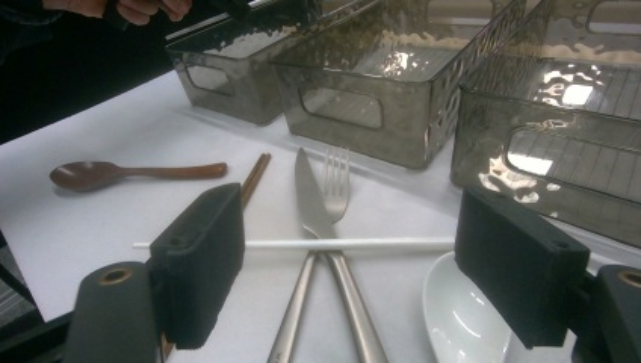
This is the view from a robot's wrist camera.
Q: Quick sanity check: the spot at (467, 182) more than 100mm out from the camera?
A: Yes
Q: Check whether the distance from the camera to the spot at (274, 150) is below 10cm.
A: No
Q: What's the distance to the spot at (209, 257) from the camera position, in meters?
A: Around 0.071m
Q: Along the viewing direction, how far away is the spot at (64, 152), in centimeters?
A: Around 39.2cm
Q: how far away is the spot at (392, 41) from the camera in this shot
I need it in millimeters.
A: Around 462mm
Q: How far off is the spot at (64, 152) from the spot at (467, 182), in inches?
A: Around 17.5in
